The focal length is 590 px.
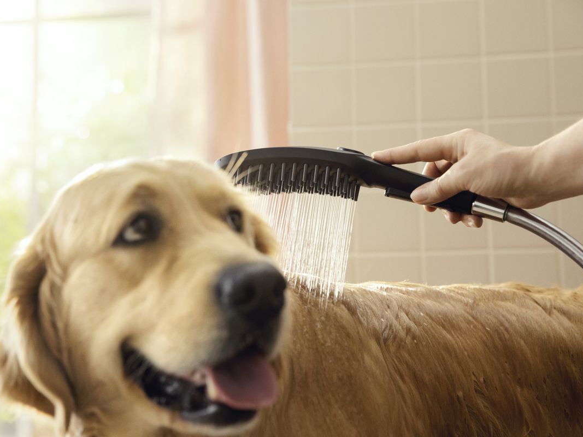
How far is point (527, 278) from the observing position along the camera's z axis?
1.85 meters

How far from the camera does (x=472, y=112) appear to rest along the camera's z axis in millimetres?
1889

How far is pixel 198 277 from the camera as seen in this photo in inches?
25.1

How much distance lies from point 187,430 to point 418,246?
4.33 feet

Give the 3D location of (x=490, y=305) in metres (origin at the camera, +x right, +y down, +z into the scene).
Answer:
(0.34, 0.15, 1.01)

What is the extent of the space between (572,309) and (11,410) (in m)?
0.93

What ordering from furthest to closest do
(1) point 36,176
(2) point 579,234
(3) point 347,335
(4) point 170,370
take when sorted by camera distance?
1. (1) point 36,176
2. (2) point 579,234
3. (3) point 347,335
4. (4) point 170,370

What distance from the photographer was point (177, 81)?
212 cm

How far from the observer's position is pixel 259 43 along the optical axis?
6.77 feet

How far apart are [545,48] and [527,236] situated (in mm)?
604

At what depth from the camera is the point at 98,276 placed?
705 millimetres

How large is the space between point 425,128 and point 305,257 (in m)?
1.06

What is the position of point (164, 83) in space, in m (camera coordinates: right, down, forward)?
(-0.46, -0.49, 2.12)

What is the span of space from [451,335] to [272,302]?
0.40m

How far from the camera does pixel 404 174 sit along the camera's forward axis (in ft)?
3.10

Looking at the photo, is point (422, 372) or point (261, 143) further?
point (261, 143)

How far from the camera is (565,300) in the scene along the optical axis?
1.10 m

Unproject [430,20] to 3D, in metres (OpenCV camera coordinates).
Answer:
(0.45, -0.65, 1.91)

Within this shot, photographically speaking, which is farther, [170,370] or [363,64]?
[363,64]

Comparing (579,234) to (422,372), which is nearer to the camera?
(422,372)

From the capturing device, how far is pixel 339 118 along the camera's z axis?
194 cm

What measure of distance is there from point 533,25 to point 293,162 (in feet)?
4.39

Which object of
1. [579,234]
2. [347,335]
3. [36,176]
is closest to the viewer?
[347,335]
